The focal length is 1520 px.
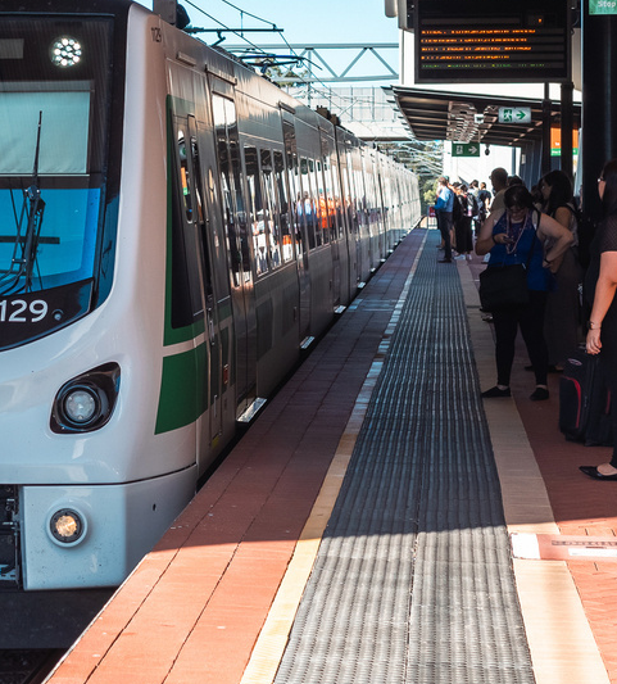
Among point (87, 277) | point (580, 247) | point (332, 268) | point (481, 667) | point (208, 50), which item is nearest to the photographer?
point (481, 667)

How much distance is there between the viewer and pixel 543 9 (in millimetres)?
17882

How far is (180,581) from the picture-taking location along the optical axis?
620 centimetres

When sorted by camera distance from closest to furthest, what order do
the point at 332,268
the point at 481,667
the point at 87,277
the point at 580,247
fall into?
the point at 481,667 < the point at 87,277 < the point at 580,247 < the point at 332,268

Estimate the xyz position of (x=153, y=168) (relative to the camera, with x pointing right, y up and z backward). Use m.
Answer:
(-0.71, 0.79, -6.87)

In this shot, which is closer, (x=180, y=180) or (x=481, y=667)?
(x=481, y=667)

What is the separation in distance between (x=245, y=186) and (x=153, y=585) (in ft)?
14.9

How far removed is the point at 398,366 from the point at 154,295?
24.2ft

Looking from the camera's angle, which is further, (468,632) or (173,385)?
(173,385)

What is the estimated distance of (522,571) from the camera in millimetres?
6420

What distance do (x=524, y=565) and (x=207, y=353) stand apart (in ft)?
6.74

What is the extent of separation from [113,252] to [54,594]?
4.89 ft

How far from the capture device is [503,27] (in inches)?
708

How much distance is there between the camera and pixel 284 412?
34.9 ft

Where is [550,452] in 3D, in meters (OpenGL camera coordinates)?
(1.48, -0.67, -9.45)

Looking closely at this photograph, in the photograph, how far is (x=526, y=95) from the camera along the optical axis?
3376 cm

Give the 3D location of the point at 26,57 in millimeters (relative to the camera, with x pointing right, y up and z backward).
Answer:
(-1287, 1298, -6826)

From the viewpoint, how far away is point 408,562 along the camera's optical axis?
6483mm

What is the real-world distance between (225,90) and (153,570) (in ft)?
13.3

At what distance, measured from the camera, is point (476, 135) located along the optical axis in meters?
50.3

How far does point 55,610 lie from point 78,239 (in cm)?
160

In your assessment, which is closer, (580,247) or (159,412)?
(159,412)

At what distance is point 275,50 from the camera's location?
27180 mm
